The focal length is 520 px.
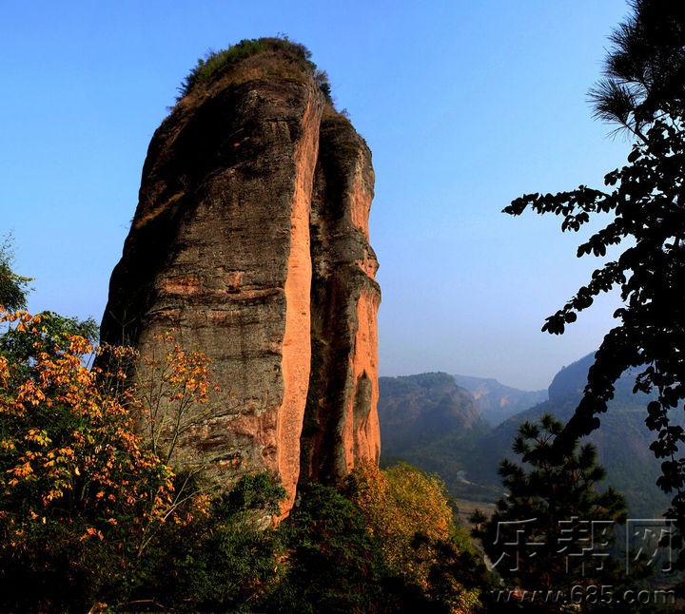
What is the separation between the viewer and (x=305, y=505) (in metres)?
17.2

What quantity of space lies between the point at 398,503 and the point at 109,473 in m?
11.3

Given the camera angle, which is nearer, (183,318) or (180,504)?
(180,504)

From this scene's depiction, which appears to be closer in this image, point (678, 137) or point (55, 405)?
point (678, 137)

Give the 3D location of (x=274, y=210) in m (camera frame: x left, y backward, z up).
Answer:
(2.18, -16.48, 3.09)

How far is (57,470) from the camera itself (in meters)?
9.09

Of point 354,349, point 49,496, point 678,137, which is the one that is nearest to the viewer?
point 678,137

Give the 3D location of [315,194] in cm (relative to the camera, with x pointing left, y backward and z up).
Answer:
(126, -2389, 522)

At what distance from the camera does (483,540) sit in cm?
1085

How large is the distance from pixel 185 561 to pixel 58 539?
329 centimetres

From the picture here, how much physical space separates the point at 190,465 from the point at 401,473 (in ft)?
41.3

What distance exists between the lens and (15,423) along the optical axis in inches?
396

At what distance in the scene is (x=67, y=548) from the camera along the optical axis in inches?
367

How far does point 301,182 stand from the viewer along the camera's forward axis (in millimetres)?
18156

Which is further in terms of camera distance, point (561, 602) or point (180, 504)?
point (180, 504)

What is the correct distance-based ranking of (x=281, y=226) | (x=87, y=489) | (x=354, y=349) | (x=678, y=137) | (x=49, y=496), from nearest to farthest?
(x=678, y=137)
(x=49, y=496)
(x=87, y=489)
(x=281, y=226)
(x=354, y=349)

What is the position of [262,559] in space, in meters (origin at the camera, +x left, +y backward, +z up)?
(1.96, -12.59, -6.17)

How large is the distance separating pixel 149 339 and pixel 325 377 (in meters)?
8.09

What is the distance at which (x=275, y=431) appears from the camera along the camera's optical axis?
14.6 m

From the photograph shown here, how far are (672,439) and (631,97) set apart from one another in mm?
4120

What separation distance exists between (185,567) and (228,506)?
182 centimetres

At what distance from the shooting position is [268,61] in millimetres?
21078

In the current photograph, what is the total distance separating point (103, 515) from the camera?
10.5 m
